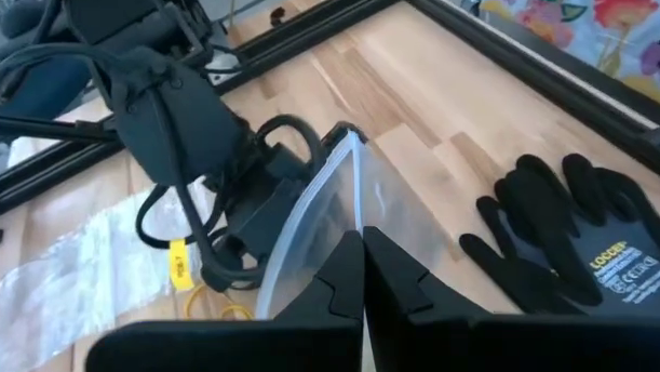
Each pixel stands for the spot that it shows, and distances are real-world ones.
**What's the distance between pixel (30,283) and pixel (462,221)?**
20.6 inches.

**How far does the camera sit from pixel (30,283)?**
17.1 inches.

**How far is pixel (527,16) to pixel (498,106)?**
47.8 inches.

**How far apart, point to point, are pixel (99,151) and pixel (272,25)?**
13.9 inches.

